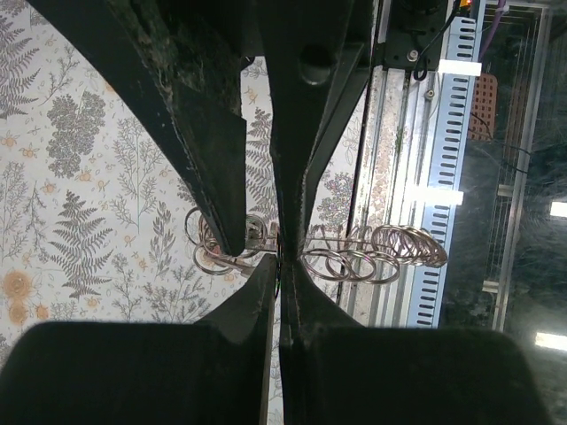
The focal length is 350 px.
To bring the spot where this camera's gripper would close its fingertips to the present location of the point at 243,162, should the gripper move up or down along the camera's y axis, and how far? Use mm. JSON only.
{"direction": "up", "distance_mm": 41}

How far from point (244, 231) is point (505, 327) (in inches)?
17.51

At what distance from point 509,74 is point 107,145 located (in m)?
0.550

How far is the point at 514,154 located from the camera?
0.436 m

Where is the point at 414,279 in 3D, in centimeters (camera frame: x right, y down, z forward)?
(16.8, 8.1, 45.0)

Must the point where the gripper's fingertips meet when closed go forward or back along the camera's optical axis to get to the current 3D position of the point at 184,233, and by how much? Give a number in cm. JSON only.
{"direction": "forward", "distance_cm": 33.0}

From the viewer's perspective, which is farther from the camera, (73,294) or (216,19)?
(73,294)

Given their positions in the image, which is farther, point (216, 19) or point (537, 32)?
point (537, 32)

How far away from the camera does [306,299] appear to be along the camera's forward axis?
9.1 centimetres

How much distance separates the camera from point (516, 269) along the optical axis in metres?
0.437

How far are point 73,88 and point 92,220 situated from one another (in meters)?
0.193

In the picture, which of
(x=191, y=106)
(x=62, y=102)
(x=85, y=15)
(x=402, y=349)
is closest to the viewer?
(x=402, y=349)

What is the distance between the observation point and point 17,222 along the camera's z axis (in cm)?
50.3

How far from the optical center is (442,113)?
445mm

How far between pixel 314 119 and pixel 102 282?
1.645 feet

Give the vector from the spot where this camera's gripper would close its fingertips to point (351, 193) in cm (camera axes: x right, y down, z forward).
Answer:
(9.1, -5.0, 31.0)

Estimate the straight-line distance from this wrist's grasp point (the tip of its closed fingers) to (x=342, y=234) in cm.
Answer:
31.9

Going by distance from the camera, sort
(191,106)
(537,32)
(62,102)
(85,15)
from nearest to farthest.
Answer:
(85,15)
(191,106)
(537,32)
(62,102)

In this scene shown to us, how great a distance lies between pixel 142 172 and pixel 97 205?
82 millimetres

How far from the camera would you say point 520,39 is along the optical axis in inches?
17.14

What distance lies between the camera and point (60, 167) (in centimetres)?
49.5

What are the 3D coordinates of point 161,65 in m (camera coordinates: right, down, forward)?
(-0.029, -0.036, 0.081)

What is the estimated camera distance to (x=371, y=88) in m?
0.454

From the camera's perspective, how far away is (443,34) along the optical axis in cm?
43.6

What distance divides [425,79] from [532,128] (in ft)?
0.486

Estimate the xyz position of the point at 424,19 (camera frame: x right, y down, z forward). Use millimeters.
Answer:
(178, -254, 435)
